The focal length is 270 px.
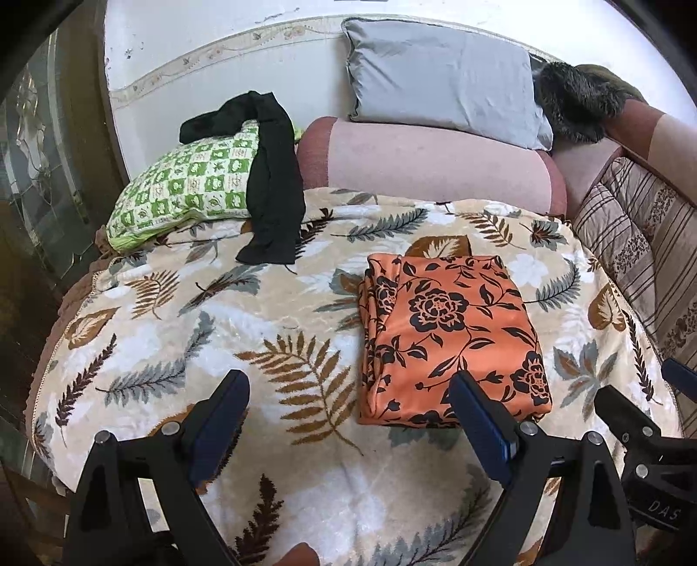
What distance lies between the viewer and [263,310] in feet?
1.301

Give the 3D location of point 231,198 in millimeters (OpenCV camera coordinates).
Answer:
(-244, -214, 500)

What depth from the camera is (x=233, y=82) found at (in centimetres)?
64.3

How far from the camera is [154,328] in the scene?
0.367 m

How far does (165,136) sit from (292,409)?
1.152m

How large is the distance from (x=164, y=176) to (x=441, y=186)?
665 millimetres

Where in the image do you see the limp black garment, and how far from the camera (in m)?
(272, 183), 0.512 m

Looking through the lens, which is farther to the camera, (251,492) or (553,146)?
(553,146)

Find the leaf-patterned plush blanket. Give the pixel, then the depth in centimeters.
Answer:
(183, 340), 33.6 centimeters

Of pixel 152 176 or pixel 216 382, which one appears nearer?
pixel 216 382

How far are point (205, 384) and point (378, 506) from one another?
241mm

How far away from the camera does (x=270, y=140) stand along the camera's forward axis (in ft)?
1.736

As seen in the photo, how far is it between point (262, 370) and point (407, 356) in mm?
183

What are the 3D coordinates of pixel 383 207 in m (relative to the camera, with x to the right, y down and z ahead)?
(0.081, -0.205, 0.571)

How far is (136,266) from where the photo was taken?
19.01 inches

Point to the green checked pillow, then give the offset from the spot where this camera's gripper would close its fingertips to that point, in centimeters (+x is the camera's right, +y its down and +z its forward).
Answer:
(183, 186), offset (-35.8, -28.1, 33.7)

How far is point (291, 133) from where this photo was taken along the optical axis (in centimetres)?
59.9

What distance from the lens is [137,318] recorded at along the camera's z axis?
1.258 feet

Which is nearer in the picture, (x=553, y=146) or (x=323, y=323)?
(x=323, y=323)

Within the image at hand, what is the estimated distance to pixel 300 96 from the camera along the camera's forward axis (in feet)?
2.261
